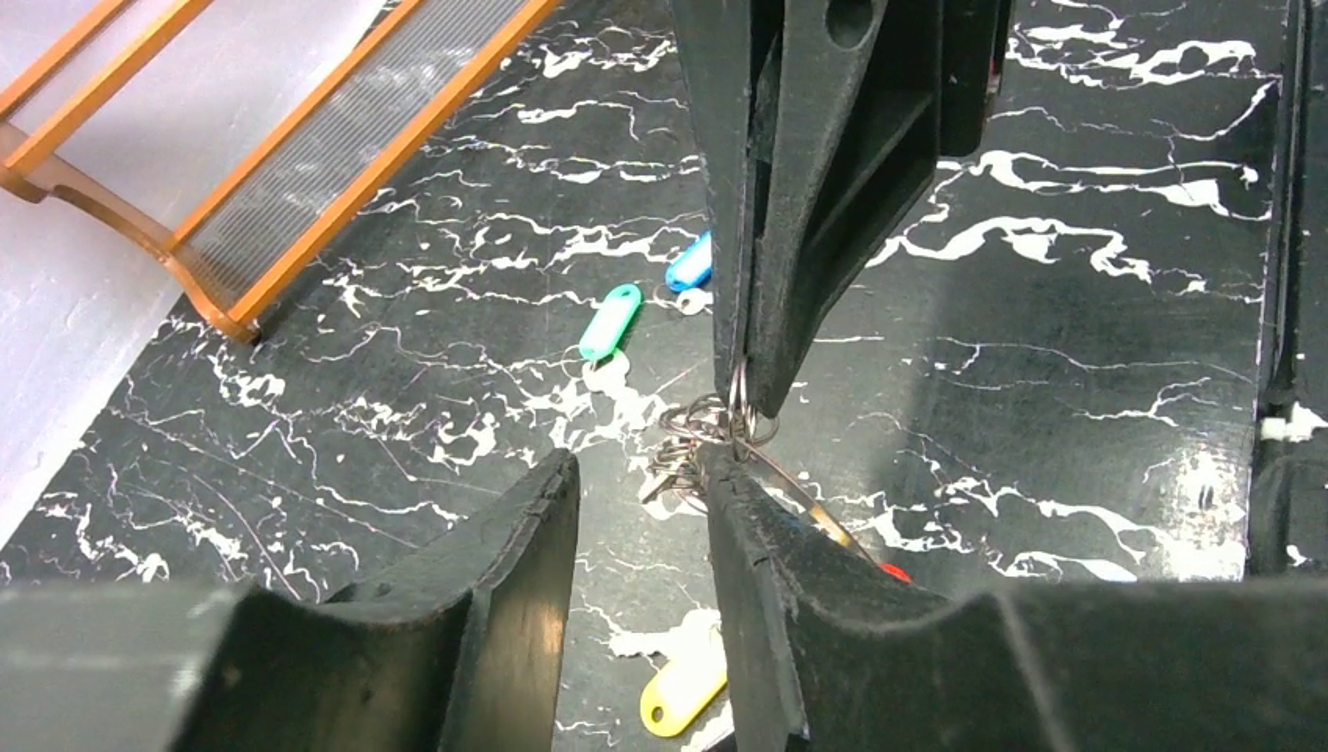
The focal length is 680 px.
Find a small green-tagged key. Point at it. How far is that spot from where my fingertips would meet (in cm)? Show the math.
Where the fingertips would meet: pixel (640, 463), depth ≈ 14.9 cm
Small green-tagged key: pixel (620, 304), depth ≈ 36.2 cm
Forward = object depth - fingertip depth = 36.2 - 14.9 = 21.3 cm
Right of the fingertips ≈ -1.4 cm
Down from the fingertips ≈ -5.9 cm
Total distance = √(forward² + right² + down²) = √(21.3² + (-1.4)² + (-5.9)²) = 22.1 cm
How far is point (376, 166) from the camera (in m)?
0.49
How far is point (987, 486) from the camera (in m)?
0.25
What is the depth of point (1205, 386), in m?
0.24
